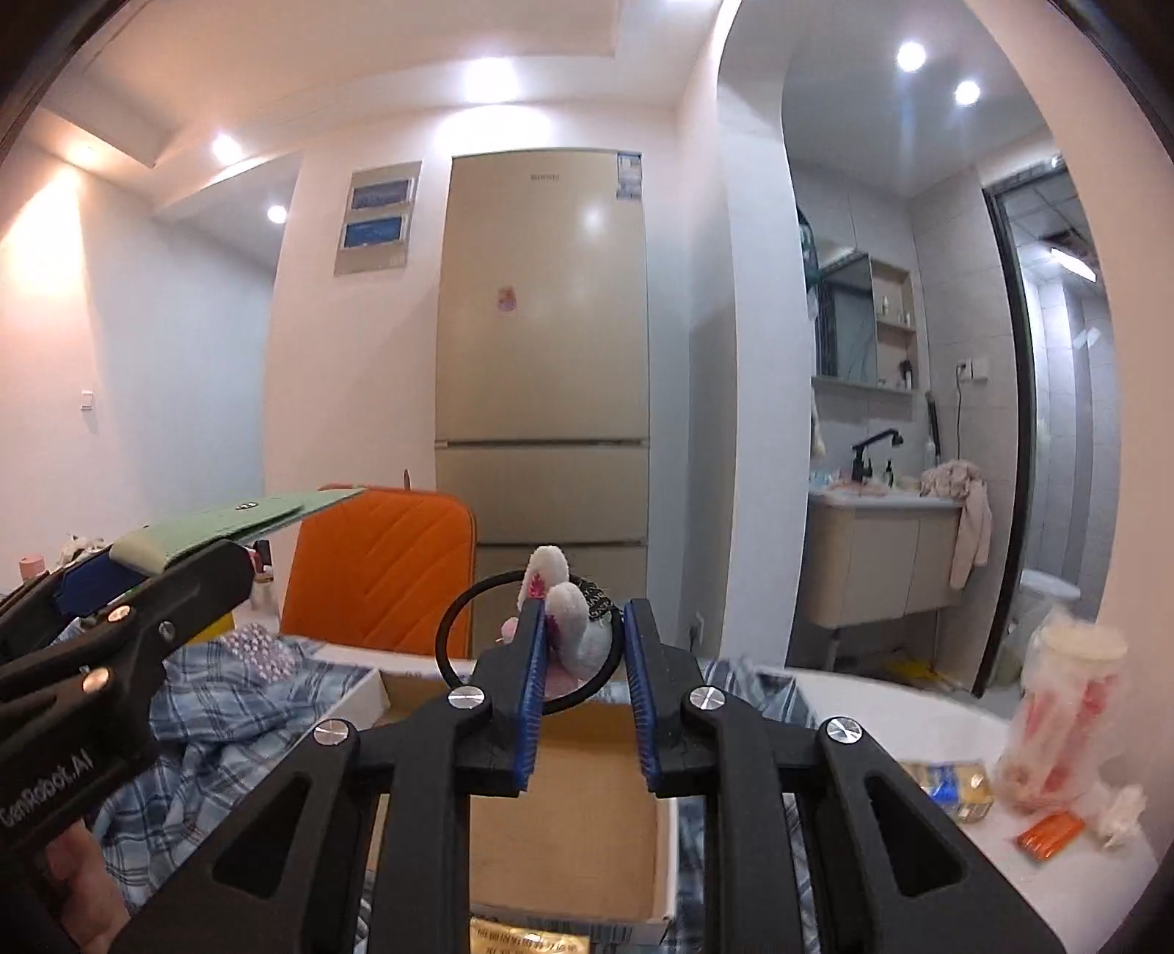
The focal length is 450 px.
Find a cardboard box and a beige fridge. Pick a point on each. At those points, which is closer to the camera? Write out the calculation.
Cardboard box: pixel (577, 856), depth ≈ 20.3 cm
Beige fridge: pixel (544, 282), depth ≈ 100.1 cm
Compare the depths: 20.3 < 100.1
Closer: cardboard box
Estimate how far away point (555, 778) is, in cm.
27.2
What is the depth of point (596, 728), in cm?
30.8
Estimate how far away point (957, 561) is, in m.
1.208
